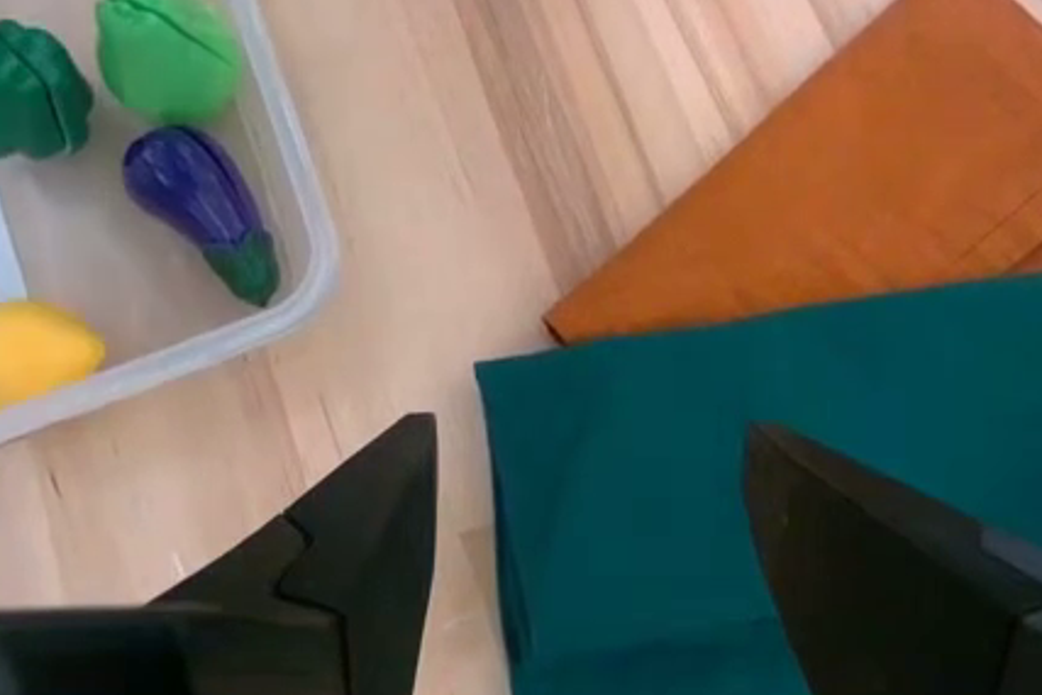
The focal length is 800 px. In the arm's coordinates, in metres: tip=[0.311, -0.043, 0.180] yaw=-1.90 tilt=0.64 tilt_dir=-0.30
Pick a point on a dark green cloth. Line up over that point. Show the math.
Dark green cloth: pixel (979, 386)
Spot straight below the gripper: (549, 508)
Gap right in the picture ~ 0.152 m
Gap up in the picture ~ 0.043 m
Picture right, in the arm's axes = (cos(yaw), sin(yaw)) = (cos(-1.90), sin(-1.90)) = (-0.323, -0.946)
Picture up, in the arm's axes = (-sin(yaw), cos(yaw)) = (0.946, -0.323)
Move = gap right * picture right + gap up * picture up = 0.152 * (-0.323, -0.946) + 0.043 * (0.946, -0.323) = (-0.008, -0.158) m
New position = tip + move = (0.311, -0.043) + (-0.008, -0.158) = (0.303, -0.201) m
Length of the move = sqrt((-0.008)**2 + (-0.158)**2) = 0.158 m
Already lined up (within 0.02 m)? 0.158 >= 0.02, so no
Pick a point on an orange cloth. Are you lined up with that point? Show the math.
Orange cloth: pixel (945, 164)
Spot straight below the gripper: (549, 508)
Gap right in the picture ~ 0.156 m
Gap up in the picture ~ 0.131 m
Picture right, in the arm's axes = (cos(yaw), sin(yaw)) = (cos(-1.90), sin(-1.90)) = (-0.323, -0.946)
Picture up, in the arm's axes = (-sin(yaw), cos(yaw)) = (0.946, -0.323)
Move = gap right * picture right + gap up * picture up = 0.156 * (-0.323, -0.946) + 0.131 * (0.946, -0.323) = (0.074, -0.190) m
New position = tip + move = (0.311, -0.043) + (0.074, -0.190) = (0.385, -0.233) m
Length of the move = sqrt(0.074**2 + (-0.190)**2) = 0.204 m
Lined up (within 0.02 m)? 0.204 >= 0.02, so no
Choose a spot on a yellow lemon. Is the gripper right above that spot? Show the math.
Yellow lemon: pixel (18, 349)
Spot straight below the gripper: (549, 508)
Gap right in the picture ~ -0.172 m
Gap up in the picture ~ 0.047 m
Picture right, in the arm's axes = (cos(yaw), sin(yaw)) = (cos(-1.90), sin(-1.90)) = (-0.323, -0.946)
Picture up, in the arm's axes = (-sin(yaw), cos(yaw)) = (0.946, -0.323)
Move = gap right * picture right + gap up * picture up = -0.172 * (-0.323, -0.946) + 0.047 * (0.946, -0.323) = (0.100, 0.148) m
New position = tip + move = (0.311, -0.043) + (0.100, 0.148) = (0.411, 0.105) m
Length of the move = sqrt(0.100**2 + 0.148**2) = 0.179 m
Lined up (within 0.02 m)? 0.179 >= 0.02, so no
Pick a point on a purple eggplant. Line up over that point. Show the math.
Purple eggplant: pixel (186, 186)
Spot straight below the gripper: (549, 508)
Gap right in the picture ~ -0.125 m
Gap up in the picture ~ 0.107 m
Picture right, in the arm's axes = (cos(yaw), sin(yaw)) = (cos(-1.90), sin(-1.90)) = (-0.323, -0.946)
Picture up, in the arm's axes = (-sin(yaw), cos(yaw)) = (0.946, -0.323)
Move = gap right * picture right + gap up * picture up = -0.125 * (-0.323, -0.946) + 0.107 * (0.946, -0.323) = (0.142, 0.084) m
New position = tip + move = (0.311, -0.043) + (0.142, 0.084) = (0.453, 0.041) m
Length of the move = sqrt(0.142**2 + 0.084**2) = 0.165 m
Already lined up (within 0.02 m)? 0.165 >= 0.02, so no
